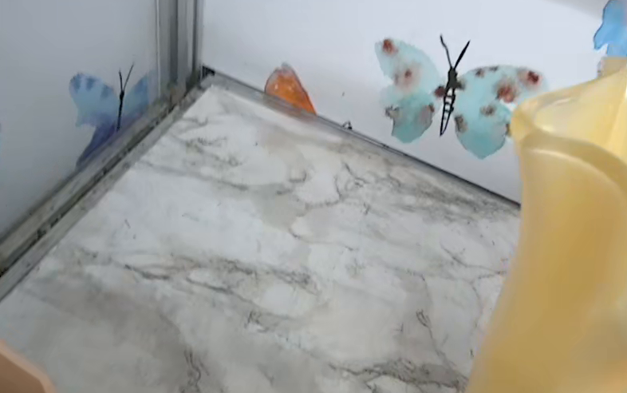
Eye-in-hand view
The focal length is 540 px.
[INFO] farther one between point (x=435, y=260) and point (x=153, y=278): Point (x=435, y=260).
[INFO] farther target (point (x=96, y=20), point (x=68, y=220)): Point (x=96, y=20).
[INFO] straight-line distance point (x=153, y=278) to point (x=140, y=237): 3.5 cm.
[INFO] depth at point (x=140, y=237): 38.5 cm.
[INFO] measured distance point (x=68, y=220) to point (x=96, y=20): 16.3 cm.
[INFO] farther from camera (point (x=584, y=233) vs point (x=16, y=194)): Point (x=16, y=194).
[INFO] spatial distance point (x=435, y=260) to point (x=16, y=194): 33.4 cm.
